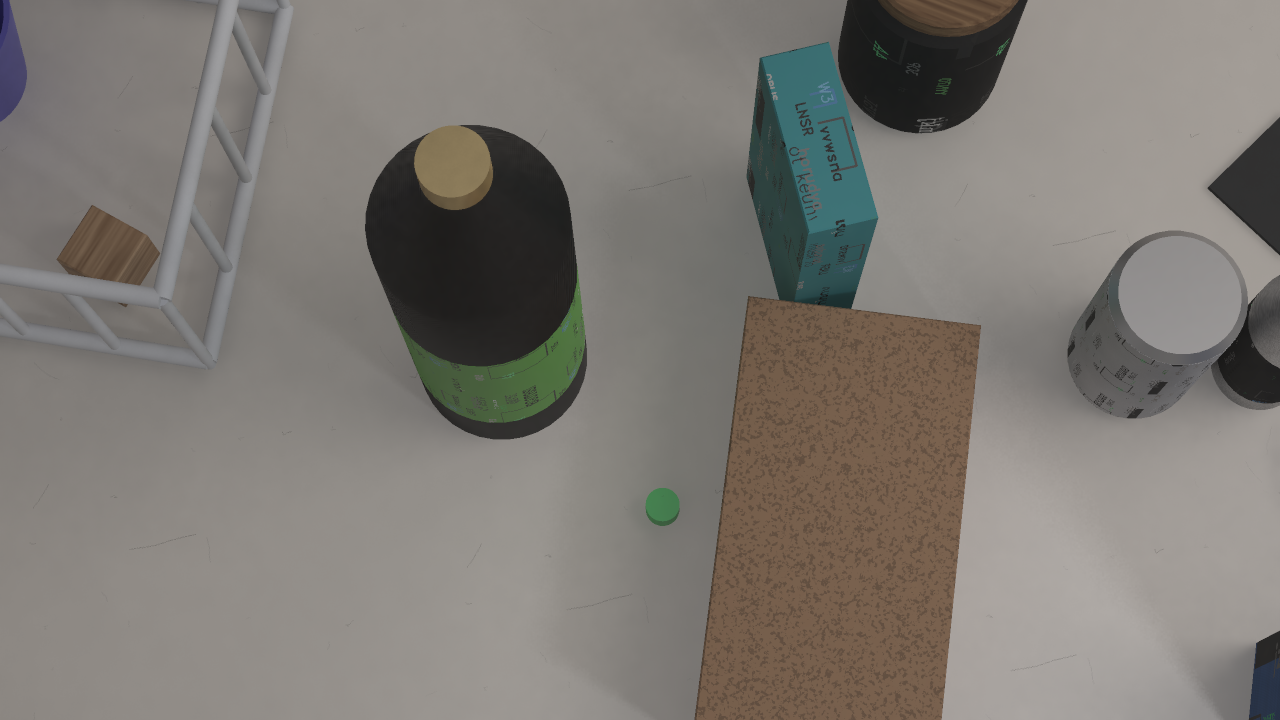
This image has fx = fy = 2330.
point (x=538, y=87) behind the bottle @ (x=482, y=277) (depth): 11.5 in
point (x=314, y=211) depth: 48.8 in
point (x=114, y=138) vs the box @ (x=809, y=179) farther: point (x=114, y=138)
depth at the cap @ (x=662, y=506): 46.6 in
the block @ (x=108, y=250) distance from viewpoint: 47.2 in
